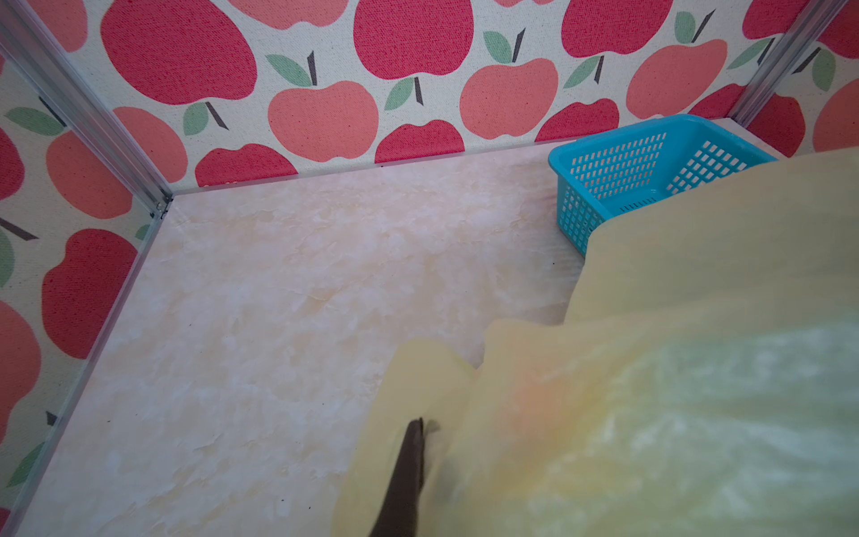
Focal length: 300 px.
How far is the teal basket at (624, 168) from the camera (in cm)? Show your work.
Real span: about 25.3 cm
Opposite edges: (557, 207), (719, 127)
Span in the image = sqrt((719 - 557)^2 + (207 - 127)^2) = 181 px
Distance from the camera = focal length * real span / span in the image = 300 * 25.3 / 181 = 41.9 cm
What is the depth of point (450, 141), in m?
0.60
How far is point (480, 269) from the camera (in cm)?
42.7
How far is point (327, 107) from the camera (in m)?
0.52
